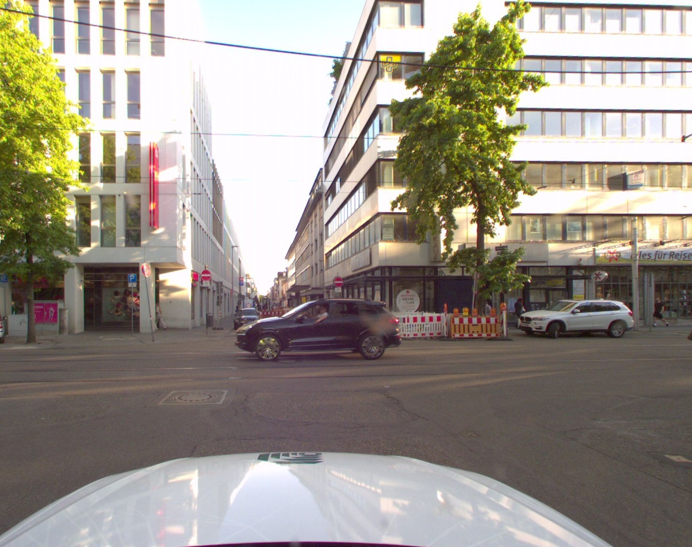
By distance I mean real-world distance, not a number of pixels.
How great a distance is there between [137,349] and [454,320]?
42.9 feet

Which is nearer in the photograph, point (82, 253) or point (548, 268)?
point (82, 253)

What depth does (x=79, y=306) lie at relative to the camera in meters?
19.6

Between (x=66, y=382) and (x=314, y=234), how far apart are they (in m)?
44.0

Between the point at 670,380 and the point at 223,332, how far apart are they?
19.1 m

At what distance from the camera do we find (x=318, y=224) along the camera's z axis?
48003mm

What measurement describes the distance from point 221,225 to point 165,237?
80.8 ft

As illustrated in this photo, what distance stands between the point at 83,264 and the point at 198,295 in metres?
8.50

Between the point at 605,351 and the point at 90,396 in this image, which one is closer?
the point at 90,396

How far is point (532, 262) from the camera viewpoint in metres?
25.0

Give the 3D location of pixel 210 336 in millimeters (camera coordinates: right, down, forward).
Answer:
(-6982, 3167, 19143)

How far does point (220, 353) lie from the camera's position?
38.3 ft

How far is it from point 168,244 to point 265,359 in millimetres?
12920

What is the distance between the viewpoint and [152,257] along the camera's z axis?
20.1m

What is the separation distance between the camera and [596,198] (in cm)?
2610

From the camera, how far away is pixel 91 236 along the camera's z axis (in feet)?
63.8

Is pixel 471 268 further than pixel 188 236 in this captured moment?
No

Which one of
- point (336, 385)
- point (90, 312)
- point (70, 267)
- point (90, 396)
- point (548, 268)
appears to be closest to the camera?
point (90, 396)

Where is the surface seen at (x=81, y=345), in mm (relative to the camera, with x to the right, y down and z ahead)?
(-11238, 2969, 14979)

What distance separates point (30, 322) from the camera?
612 inches

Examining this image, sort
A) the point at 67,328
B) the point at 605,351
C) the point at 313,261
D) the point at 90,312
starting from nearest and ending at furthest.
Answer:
1. the point at 605,351
2. the point at 67,328
3. the point at 90,312
4. the point at 313,261

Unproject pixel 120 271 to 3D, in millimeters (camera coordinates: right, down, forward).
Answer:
(-14281, -182, 23000)

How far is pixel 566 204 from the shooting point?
25.7 meters
